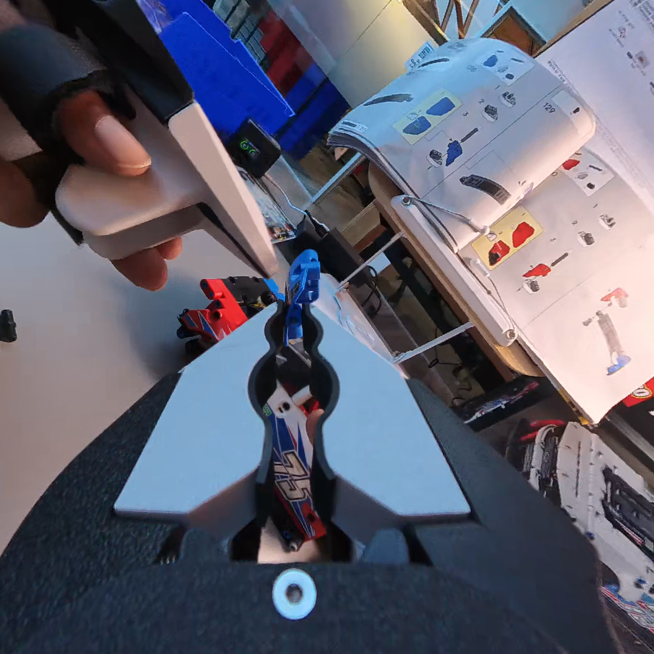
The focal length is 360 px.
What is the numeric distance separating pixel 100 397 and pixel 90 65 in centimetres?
14.5

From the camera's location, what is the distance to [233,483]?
0.065 metres

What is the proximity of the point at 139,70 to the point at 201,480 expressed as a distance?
0.417 ft

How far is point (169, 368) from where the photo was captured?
22.7 centimetres

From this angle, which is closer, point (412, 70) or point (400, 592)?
point (400, 592)

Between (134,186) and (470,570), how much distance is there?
0.465 ft

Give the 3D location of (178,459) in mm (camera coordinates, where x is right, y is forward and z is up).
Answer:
(-30, 69, -27)

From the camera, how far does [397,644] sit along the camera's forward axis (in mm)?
44

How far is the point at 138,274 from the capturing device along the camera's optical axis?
0.522ft

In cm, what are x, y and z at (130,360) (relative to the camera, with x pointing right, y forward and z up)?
(-11.9, 20.7, -2.1)

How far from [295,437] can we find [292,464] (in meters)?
0.017

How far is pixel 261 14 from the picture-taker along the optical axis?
4.632 metres

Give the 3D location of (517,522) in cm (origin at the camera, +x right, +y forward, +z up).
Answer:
(3.2, 6.4, -3.4)

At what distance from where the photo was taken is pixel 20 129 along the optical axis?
119 millimetres

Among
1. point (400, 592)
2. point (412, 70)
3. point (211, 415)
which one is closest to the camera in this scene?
point (400, 592)

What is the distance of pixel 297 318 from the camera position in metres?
0.138

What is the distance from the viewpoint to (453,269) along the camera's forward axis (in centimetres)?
42.4

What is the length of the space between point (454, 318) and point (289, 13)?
4518mm

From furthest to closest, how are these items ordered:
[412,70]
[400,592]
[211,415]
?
[412,70], [211,415], [400,592]

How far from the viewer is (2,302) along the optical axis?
168mm

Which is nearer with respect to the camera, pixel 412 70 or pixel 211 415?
pixel 211 415

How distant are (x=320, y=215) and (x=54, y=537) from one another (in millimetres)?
4362
